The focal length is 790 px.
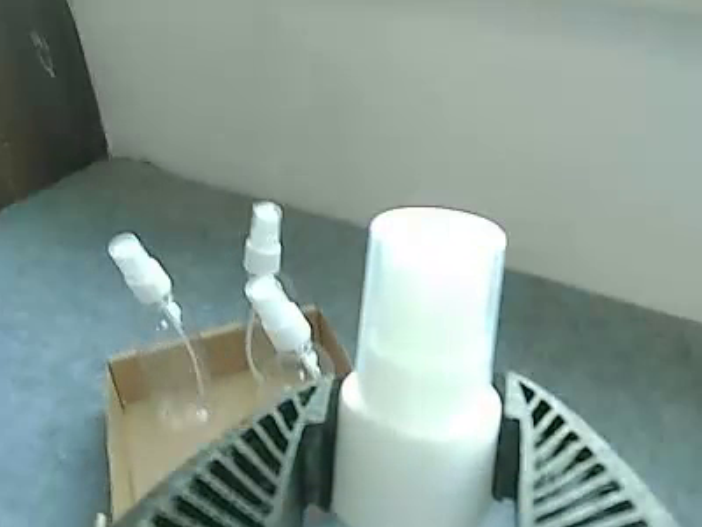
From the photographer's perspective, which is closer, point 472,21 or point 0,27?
point 472,21

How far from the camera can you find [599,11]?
0.512m

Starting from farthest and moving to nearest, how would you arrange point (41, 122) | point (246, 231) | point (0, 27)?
point (41, 122) > point (0, 27) > point (246, 231)

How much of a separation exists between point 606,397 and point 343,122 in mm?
332

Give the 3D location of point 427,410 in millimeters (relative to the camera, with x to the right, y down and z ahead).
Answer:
(11, 21, 112)

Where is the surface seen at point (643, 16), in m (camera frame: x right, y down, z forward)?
(0.189, -0.160, 0.497)

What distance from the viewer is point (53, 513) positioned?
48.8 cm

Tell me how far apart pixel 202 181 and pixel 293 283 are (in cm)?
20.5

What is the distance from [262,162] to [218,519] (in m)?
0.706

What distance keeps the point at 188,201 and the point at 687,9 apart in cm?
47.3

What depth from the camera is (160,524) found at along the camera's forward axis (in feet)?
0.314

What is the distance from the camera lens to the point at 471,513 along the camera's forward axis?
0.387ft

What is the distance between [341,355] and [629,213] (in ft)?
0.796

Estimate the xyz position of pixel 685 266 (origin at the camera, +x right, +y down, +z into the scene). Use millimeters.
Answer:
(253, 2, 582)

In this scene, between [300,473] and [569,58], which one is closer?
[300,473]

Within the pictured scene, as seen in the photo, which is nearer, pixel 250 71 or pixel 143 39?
pixel 250 71

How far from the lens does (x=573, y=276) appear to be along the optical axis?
2.024 ft

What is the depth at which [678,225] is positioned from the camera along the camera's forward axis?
567mm

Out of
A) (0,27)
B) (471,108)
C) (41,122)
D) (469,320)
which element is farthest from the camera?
(41,122)

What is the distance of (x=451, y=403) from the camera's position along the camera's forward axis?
0.369ft

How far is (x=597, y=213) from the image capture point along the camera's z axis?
600 millimetres

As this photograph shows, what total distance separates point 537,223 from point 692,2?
0.720 ft

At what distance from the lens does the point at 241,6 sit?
68.8cm
